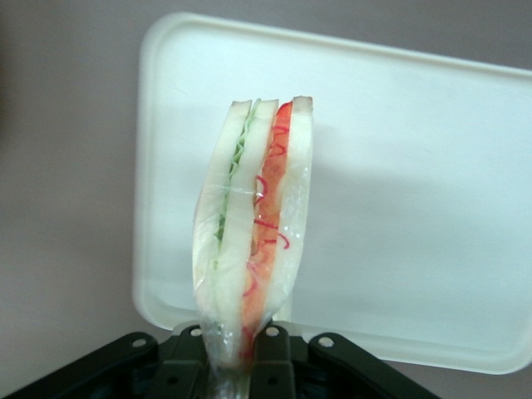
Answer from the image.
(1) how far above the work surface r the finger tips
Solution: 4.8 inches
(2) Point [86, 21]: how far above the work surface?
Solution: 0.0 inches
